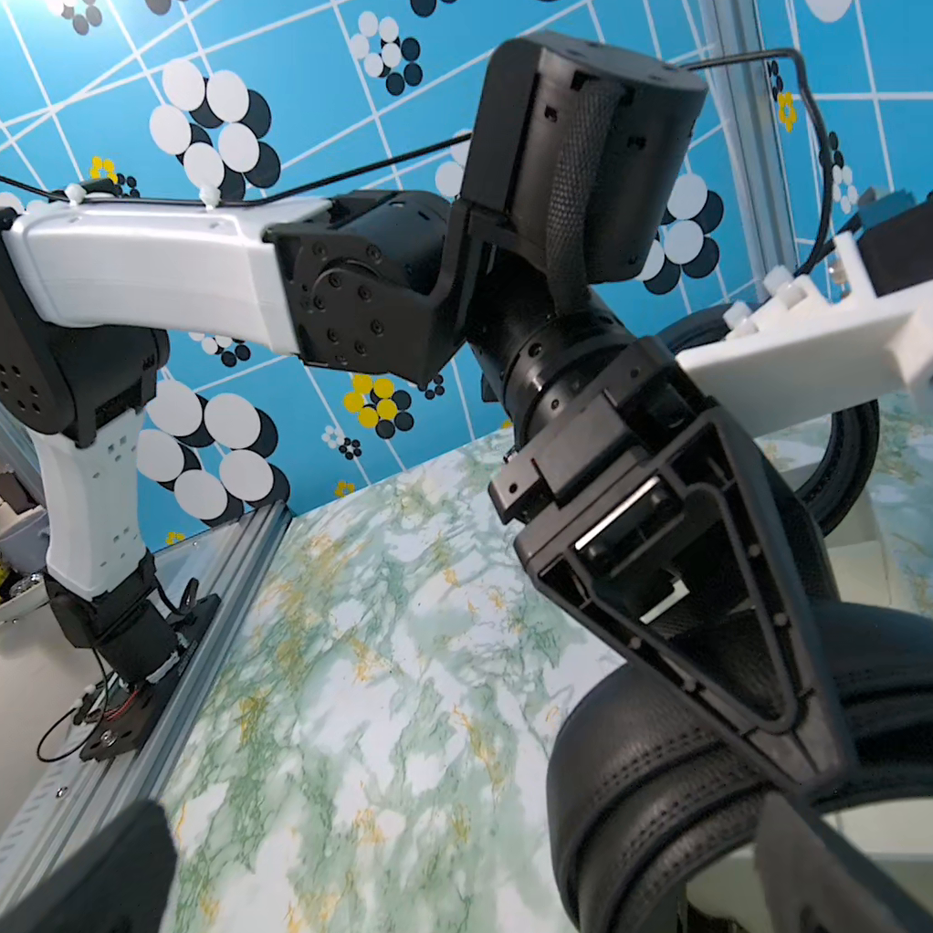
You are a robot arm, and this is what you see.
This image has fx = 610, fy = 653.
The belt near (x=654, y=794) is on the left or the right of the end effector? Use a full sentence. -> From the hand's current position, the belt near (x=654, y=794) is to the right.
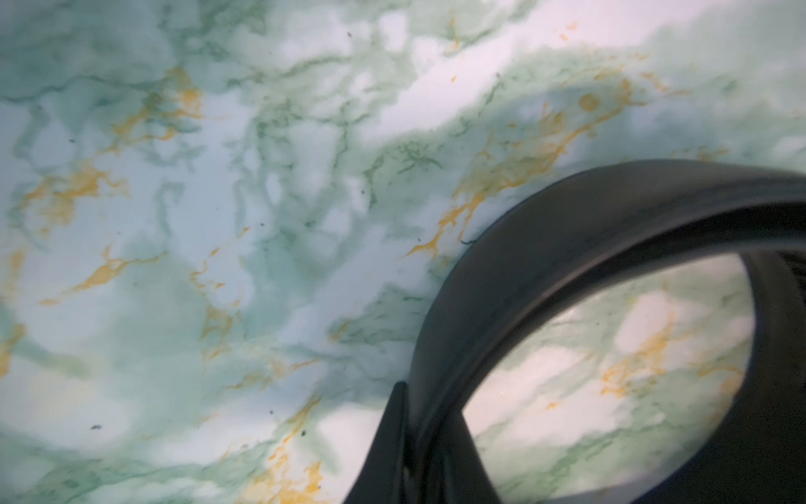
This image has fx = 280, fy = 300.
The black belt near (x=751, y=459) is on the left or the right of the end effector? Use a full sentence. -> From the hand's current position, the black belt near (x=751, y=459) is to the right.
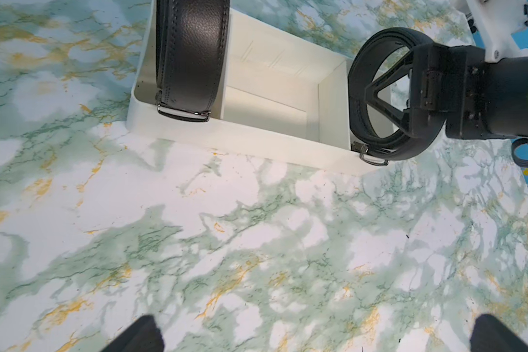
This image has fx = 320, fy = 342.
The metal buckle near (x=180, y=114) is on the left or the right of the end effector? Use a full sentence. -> From the hand's current position, the metal buckle near (x=180, y=114) is to the left.
